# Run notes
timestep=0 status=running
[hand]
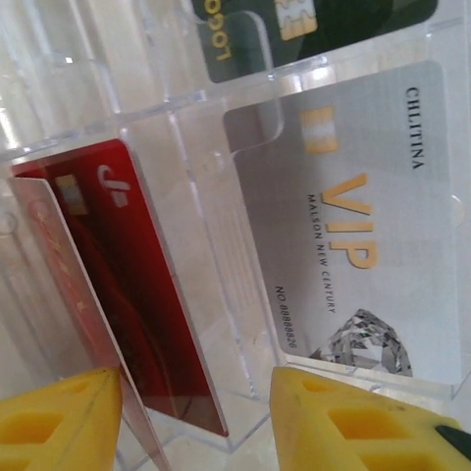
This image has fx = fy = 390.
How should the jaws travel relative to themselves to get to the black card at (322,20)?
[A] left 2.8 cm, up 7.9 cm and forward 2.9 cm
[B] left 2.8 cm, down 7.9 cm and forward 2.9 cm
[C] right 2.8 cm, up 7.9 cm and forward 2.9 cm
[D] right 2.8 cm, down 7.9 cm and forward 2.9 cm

C

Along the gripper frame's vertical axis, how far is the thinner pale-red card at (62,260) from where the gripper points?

Up 1.7 cm.

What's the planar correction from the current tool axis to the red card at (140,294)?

Left 1.4 cm and up 1.6 cm.

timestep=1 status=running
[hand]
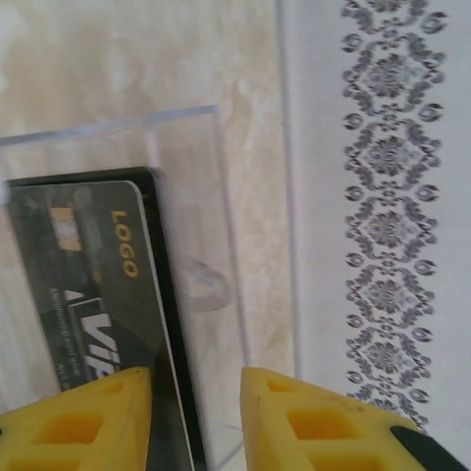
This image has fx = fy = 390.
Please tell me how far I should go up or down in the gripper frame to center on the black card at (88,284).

Up 1.5 cm.

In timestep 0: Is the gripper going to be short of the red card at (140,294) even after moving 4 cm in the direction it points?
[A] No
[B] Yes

A

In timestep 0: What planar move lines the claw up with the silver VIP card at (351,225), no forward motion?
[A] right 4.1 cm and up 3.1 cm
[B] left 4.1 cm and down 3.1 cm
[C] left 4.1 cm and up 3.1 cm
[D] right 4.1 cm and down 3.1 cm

A

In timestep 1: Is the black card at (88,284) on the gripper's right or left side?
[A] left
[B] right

A

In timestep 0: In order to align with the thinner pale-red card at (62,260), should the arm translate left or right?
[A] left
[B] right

A

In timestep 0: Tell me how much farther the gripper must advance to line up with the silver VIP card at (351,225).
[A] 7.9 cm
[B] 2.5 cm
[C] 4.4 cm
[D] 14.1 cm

B

